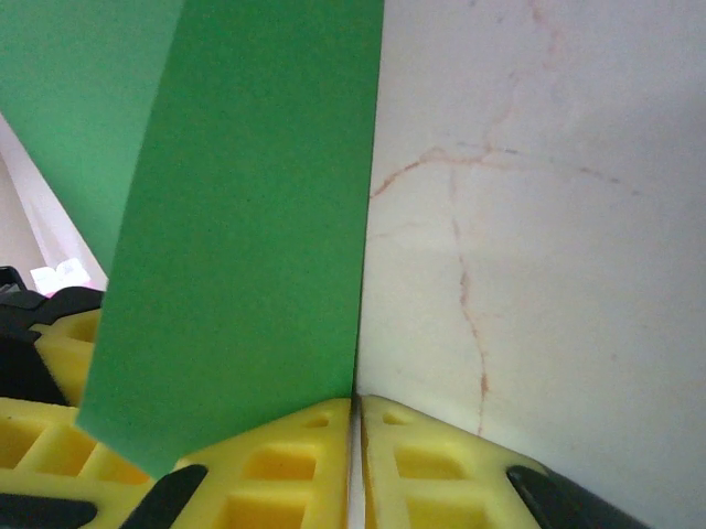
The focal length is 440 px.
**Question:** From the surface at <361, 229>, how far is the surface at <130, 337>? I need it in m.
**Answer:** Just about 0.039 meters.

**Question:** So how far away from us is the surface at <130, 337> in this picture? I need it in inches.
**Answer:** The surface at <130, 337> sits about 2.5 inches away.

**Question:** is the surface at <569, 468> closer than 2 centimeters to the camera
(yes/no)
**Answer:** No.

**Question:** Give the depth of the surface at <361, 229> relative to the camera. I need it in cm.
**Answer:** The depth is 7.2 centimeters.

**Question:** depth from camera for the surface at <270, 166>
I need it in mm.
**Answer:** Maybe 62 millimeters.

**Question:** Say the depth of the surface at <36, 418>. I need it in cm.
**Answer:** Maybe 8.8 centimeters.

